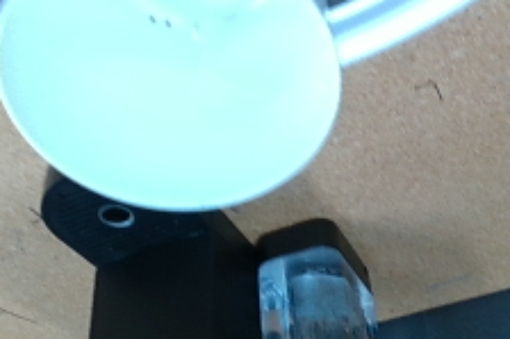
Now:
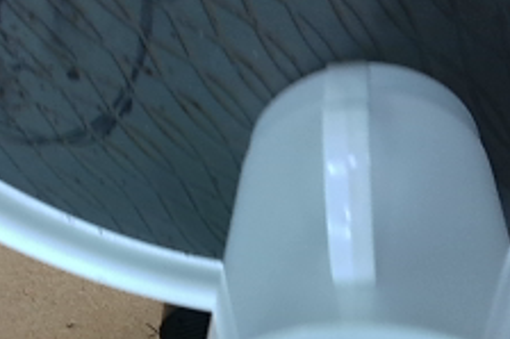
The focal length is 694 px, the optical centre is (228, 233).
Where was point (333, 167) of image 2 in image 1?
out of view
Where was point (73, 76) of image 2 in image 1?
out of view
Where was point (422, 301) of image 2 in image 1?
out of view
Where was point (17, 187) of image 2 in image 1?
out of view
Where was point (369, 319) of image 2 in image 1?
out of view
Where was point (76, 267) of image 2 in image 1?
out of view
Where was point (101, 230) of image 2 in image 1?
out of view
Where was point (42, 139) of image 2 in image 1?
out of view
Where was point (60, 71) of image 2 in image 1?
out of view
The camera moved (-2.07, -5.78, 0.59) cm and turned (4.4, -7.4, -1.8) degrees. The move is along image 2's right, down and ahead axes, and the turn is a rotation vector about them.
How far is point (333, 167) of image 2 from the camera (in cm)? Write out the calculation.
Match in image 1: out of view, so can't triangulate
Estimated depth ≈ 11.8 cm
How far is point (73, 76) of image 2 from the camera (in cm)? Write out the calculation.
Match in image 1: out of view, so can't triangulate
Estimated depth ≈ 18.8 cm
